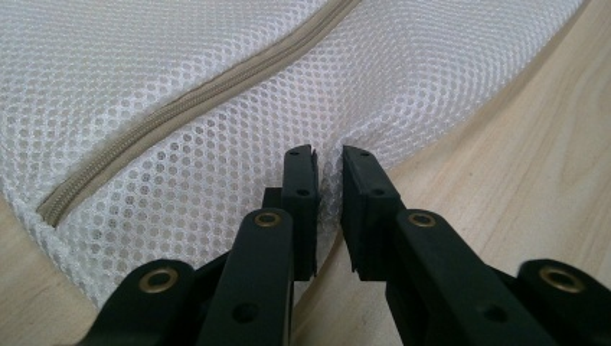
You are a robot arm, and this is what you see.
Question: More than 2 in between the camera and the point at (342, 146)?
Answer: Yes.

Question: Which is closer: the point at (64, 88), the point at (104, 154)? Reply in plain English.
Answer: The point at (104, 154), it seems.

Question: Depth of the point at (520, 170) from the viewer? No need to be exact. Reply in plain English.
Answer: It's about 5 in away.

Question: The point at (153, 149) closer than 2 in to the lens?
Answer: No.

